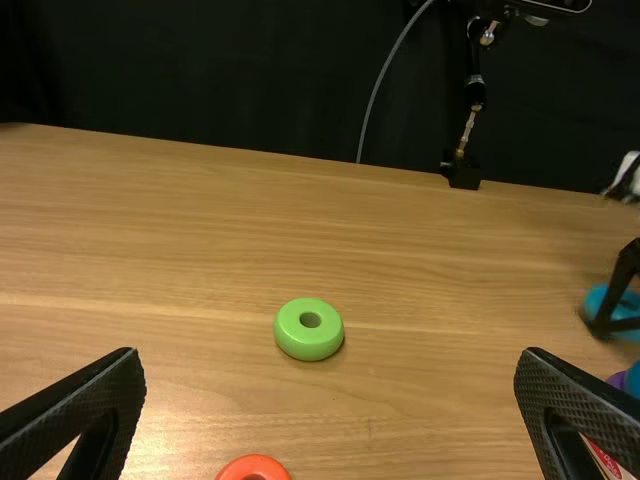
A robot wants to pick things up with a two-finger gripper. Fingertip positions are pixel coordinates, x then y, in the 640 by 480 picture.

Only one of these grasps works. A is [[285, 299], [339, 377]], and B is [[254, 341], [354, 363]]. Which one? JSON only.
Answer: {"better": "A", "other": "slips"}

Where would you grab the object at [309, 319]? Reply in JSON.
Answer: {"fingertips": [[259, 326], [355, 344]]}

